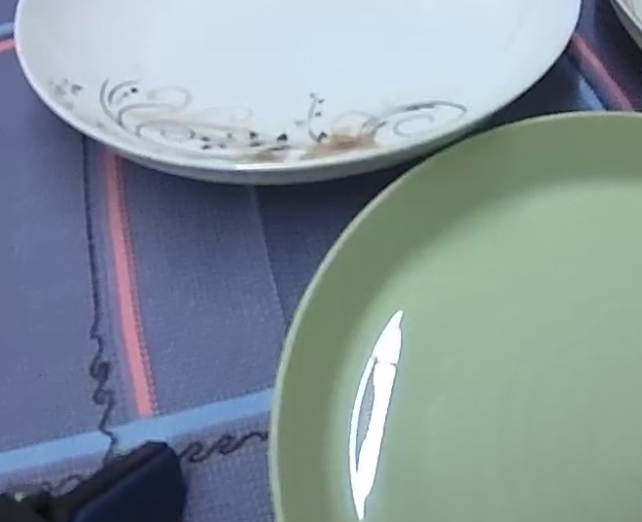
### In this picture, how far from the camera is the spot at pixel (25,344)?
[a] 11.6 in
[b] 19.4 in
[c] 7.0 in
c

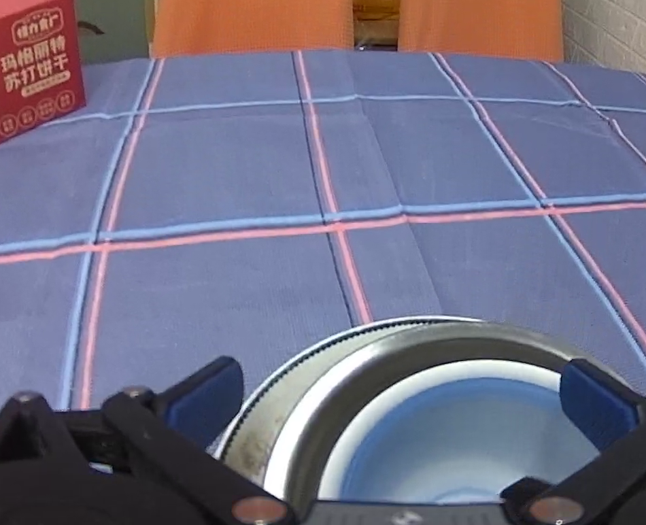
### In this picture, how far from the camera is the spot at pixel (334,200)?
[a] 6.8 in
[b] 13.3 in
b

